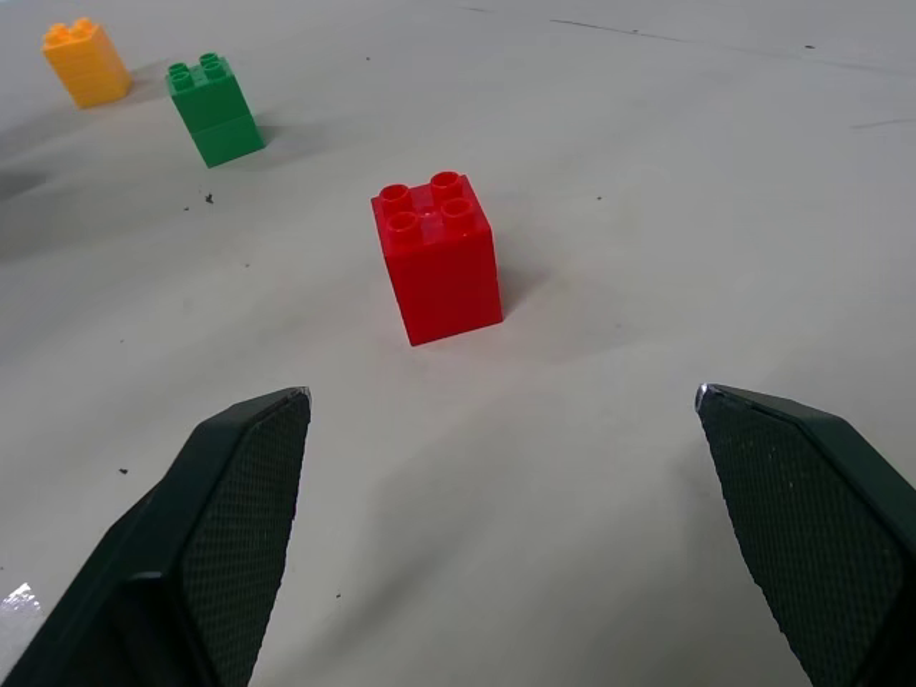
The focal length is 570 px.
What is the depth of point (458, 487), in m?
0.14
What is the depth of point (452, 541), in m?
0.13
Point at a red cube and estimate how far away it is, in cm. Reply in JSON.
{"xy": [440, 258], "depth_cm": 15.6}
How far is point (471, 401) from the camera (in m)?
0.15
